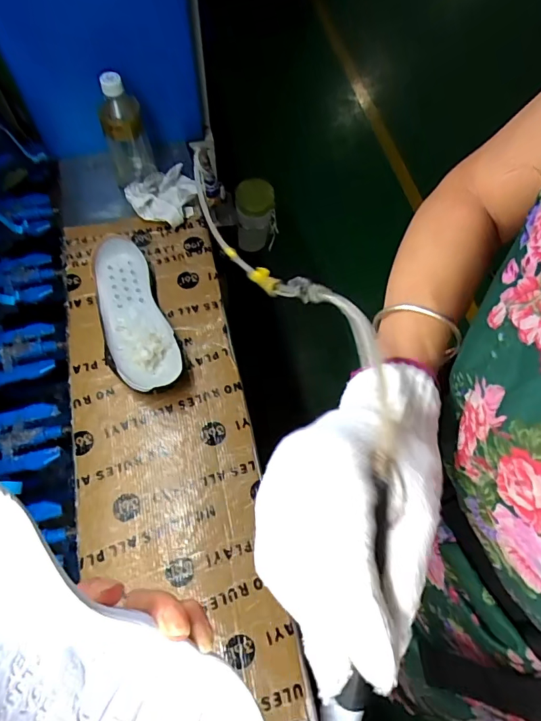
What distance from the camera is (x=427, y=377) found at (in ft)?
0.868

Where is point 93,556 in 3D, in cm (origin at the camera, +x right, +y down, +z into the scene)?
(-20.8, 23.1, 53.4)

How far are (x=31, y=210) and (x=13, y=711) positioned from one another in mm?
802

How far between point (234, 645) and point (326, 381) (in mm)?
706

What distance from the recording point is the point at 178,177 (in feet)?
2.462

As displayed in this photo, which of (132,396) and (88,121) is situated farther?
(88,121)

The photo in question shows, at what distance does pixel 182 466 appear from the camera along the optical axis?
0.586 metres

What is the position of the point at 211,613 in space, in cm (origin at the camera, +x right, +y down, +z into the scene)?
(-6.7, 28.8, 51.7)

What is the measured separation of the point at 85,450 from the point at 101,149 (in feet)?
1.643

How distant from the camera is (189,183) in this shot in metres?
0.749

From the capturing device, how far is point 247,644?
506mm

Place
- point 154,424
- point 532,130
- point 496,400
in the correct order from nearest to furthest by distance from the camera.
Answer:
point 496,400
point 532,130
point 154,424

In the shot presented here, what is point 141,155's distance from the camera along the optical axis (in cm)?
73.3

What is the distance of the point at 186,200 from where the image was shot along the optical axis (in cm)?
72.3

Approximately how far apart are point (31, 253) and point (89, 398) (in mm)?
288

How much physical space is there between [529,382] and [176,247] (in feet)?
2.016

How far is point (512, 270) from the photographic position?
0.225 metres

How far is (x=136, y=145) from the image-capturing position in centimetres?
71.4

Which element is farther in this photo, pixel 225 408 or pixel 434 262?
pixel 225 408

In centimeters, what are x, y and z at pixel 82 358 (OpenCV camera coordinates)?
(-26.5, -0.2, 63.9)

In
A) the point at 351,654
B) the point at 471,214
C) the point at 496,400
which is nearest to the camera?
the point at 351,654

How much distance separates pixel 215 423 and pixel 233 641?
10.06 inches

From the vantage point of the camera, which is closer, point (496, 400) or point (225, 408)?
point (496, 400)
